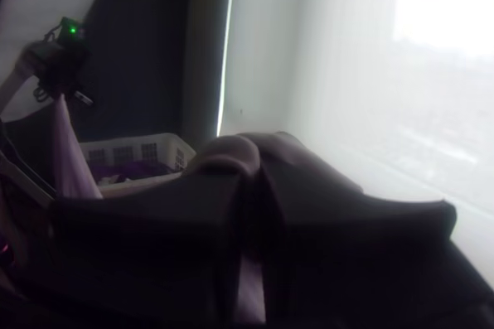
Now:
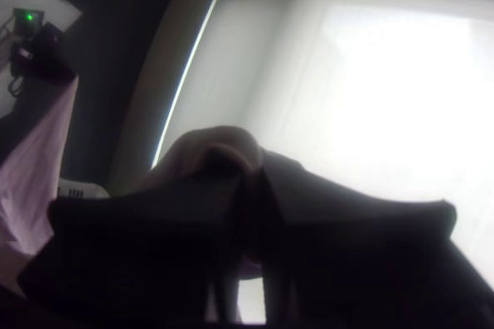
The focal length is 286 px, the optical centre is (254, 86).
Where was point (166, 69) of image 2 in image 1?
[211, 2]
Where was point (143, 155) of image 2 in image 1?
[209, 92]
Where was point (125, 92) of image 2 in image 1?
[177, 37]
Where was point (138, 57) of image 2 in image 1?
[180, 0]
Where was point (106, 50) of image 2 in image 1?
[147, 3]
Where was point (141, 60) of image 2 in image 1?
[184, 2]
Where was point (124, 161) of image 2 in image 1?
[192, 104]
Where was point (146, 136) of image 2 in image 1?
[207, 73]
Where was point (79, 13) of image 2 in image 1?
out of view
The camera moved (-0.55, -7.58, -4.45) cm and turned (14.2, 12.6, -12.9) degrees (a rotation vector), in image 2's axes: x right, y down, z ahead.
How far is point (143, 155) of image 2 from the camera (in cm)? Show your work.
Same point in image 1: (209, 92)
Lens distortion: too large to triangulate
Depth by eye: about 154.1 cm
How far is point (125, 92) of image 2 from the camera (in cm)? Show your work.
Same point in image 1: (177, 37)
Lens distortion: too large to triangulate
Depth by eye: about 182.8 cm
